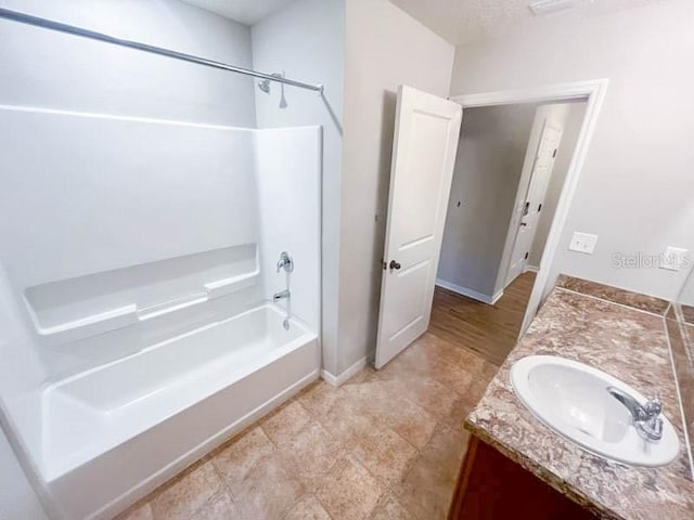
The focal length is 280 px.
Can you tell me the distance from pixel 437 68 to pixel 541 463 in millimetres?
2107

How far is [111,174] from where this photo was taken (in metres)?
1.42

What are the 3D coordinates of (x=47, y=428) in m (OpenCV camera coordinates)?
(-1.36, 0.76, 1.25)

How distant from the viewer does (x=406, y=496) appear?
1.32 metres

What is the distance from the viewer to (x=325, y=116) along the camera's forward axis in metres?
1.44

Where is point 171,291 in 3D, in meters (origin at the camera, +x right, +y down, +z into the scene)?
(-1.14, 0.21, 1.80)

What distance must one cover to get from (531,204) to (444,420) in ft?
9.38

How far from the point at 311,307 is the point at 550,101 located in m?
1.96

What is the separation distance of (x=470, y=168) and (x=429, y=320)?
1728mm

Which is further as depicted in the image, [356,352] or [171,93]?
[356,352]

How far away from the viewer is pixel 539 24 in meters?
1.54

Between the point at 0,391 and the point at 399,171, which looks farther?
the point at 399,171

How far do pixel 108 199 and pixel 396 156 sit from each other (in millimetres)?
1548

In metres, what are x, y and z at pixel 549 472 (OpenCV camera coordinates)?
(0.49, 0.52, 0.67)

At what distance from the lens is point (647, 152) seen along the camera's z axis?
1.39 m

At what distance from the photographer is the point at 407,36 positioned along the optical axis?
5.10 feet

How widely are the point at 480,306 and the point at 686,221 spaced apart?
1907 mm

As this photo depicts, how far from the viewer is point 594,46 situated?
143cm

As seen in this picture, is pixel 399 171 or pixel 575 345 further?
pixel 399 171

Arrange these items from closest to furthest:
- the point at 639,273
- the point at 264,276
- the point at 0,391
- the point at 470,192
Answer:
the point at 0,391 < the point at 639,273 < the point at 264,276 < the point at 470,192

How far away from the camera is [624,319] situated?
4.69 feet

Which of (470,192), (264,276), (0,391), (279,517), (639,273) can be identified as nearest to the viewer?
(0,391)

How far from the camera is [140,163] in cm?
149
